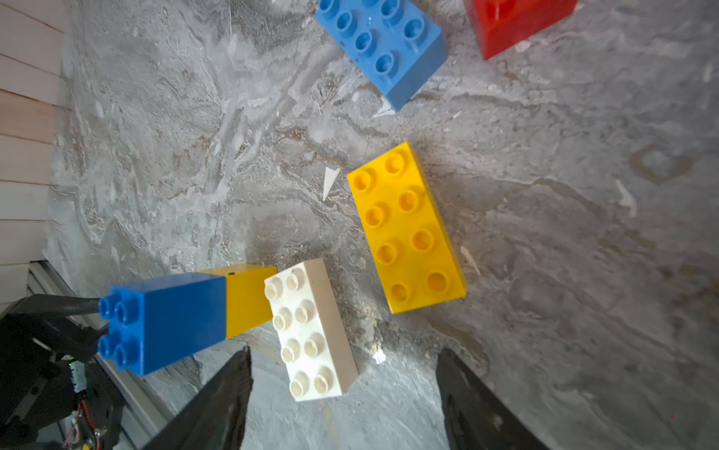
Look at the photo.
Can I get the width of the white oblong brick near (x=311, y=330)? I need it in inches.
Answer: That'd be about 1.4 in.
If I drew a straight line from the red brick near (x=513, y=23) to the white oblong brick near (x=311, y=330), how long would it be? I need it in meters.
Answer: 0.151 m
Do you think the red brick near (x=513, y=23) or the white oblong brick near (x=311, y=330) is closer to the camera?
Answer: The red brick.
